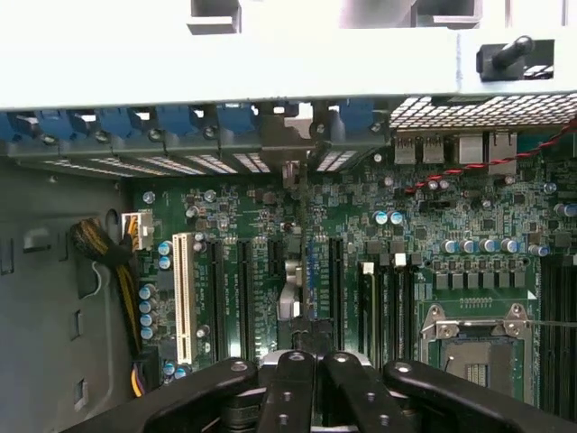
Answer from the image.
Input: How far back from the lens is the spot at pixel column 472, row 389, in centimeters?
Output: Approximately 8.9 centimeters.
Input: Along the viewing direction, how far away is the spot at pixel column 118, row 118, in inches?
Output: Approximately 4.7 inches.
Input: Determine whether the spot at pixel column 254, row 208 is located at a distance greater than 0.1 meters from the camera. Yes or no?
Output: Yes.
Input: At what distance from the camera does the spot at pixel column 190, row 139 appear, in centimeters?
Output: Approximately 13.1 centimeters.
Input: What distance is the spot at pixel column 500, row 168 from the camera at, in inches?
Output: Approximately 8.2 inches.
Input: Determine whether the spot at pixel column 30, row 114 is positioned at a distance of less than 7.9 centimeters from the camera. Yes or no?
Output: No.
